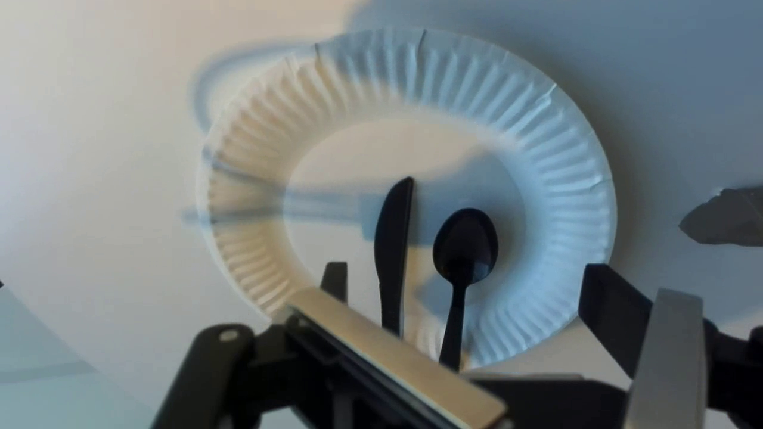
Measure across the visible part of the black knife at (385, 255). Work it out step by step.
Real size ≈ 1.9 cm
Edge pixels: (374, 254), (406, 257)
Apparent size = sqrt((406 - 374)^2 + (257 - 254)^2) = 32 px
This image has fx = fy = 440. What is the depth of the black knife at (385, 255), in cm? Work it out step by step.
Distance from the camera = focal length * real size / apparent size = 440 * 1.9 / 32 = 26.1 cm
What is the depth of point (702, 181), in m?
0.214
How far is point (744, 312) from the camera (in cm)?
25.6
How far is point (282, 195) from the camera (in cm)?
25.2
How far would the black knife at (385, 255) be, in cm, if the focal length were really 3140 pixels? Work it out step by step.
Distance from the camera = focal length * real size / apparent size = 3140 * 1.9 / 32 = 186.4 cm
